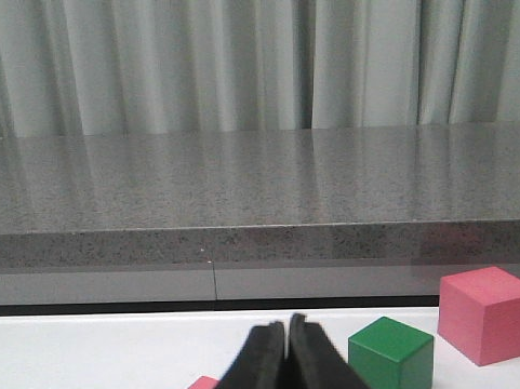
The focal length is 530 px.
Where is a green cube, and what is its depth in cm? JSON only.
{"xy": [390, 353], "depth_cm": 39.5}
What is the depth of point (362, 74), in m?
1.042
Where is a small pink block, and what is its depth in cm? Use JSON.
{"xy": [490, 313], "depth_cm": 44.1}
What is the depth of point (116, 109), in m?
1.102
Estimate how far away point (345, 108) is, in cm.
108.1
